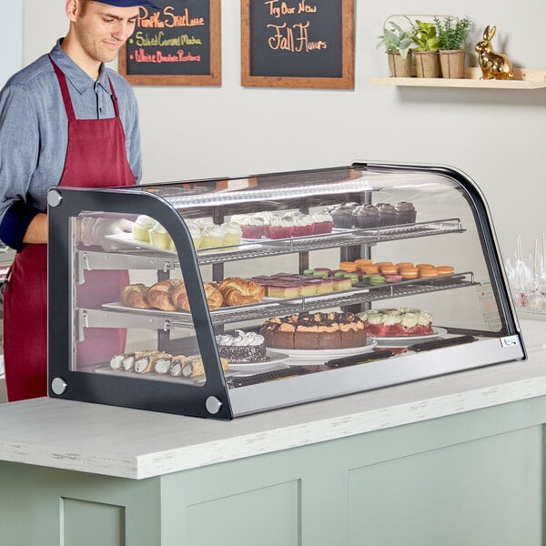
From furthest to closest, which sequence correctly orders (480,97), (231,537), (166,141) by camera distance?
(166,141) → (480,97) → (231,537)

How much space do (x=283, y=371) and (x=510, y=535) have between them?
0.81 m

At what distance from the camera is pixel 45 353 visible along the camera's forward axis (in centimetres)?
392

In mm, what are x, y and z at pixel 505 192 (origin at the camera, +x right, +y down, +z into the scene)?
(892, -309, 6386)

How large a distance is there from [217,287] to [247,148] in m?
4.35

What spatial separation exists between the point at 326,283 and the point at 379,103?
10.8 feet

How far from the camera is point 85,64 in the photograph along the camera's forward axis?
3947mm

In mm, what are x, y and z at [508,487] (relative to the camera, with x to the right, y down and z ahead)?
(527, 481, 3734)

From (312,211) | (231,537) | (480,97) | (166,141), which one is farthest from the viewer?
(166,141)

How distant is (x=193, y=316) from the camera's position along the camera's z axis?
10.0ft

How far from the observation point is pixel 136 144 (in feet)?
14.1

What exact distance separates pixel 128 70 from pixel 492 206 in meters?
2.46

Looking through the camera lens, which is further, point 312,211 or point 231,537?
point 312,211

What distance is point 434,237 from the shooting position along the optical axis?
3932 millimetres

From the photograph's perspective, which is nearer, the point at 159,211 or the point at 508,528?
the point at 159,211

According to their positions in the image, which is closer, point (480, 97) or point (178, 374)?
point (178, 374)

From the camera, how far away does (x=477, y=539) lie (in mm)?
3660

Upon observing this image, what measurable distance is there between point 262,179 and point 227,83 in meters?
4.00

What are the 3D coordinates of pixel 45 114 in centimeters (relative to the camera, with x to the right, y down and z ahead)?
(-52, -37, 384)

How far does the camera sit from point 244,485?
2.99 meters

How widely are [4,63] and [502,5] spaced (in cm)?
348

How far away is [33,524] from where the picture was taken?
306 cm

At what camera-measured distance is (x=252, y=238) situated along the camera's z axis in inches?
136
